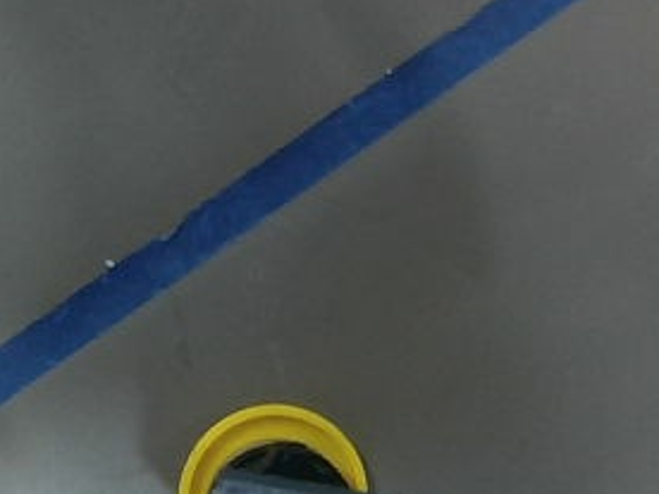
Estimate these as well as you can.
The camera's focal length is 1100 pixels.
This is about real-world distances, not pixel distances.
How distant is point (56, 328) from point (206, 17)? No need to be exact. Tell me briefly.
My estimate is 7cm.
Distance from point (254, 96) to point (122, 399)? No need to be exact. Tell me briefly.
7cm
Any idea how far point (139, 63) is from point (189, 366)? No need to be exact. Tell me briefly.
I get 6cm.
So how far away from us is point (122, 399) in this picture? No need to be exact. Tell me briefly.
Estimated at 22cm.
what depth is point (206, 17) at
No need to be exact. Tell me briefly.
Roughly 22cm from the viewpoint.
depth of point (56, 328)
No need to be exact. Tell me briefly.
Estimated at 22cm.
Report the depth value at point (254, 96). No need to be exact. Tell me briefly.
That's 22cm.
